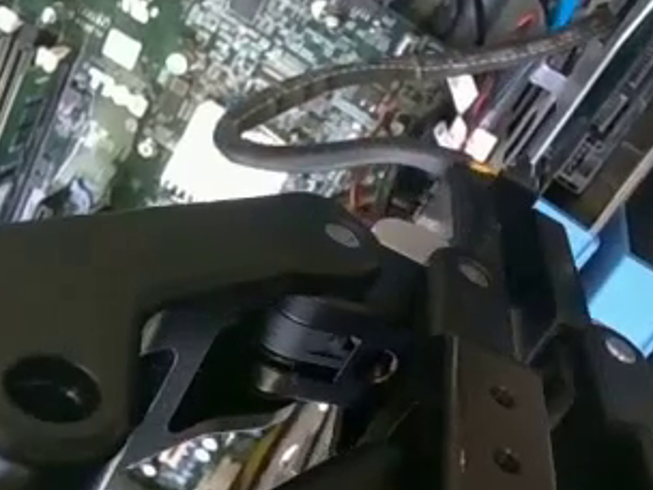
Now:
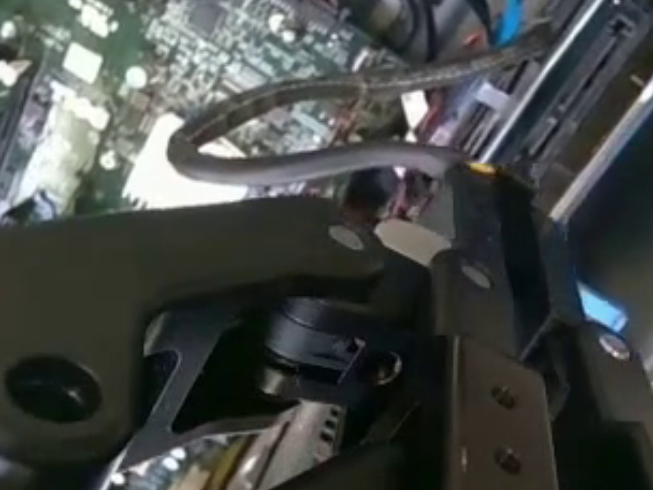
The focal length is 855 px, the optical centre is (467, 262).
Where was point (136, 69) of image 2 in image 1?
[176, 56]
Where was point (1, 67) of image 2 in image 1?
[41, 53]
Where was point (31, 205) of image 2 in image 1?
[67, 193]
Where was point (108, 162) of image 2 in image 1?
[146, 149]
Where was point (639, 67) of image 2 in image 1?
out of view
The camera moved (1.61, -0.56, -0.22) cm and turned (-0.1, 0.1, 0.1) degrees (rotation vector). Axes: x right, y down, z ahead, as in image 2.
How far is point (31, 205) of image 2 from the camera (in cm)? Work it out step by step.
Same point in image 1: (67, 193)
Lens distortion: small
With the camera's turn undone = (67, 193) rotated by (0.1, -0.1, -0.1) degrees = (65, 192)
Parallax in x = 65 - 31 = 34 px
Pixels from centre = 65 - 467 = -402 px
Depth = (focal length · move right - pixels from centre · move ahead) / parallax = (855 · 1.61 - (-402) · (-0.22)) / 34 = (1376.55 - 88.44) / 34 = 1288.11 / 34 = 37.9 cm
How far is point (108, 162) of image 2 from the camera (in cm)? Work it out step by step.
Same point in image 1: (146, 149)
Lens distortion: small
With the camera's turn undone = (146, 149) rotated by (0.1, -0.1, -0.1) degrees = (144, 148)
Parallax in x = 144 - 108 = 36 px
Pixels from centre = 144 - 467 = -323 px
Depth = (focal length · move right - pixels from centre · move ahead) / parallax = (855 · 1.61 - (-323) · (-0.22)) / 36 = (1376.55 - 71.06) / 36 = 1305.49 / 36 = 36.3 cm
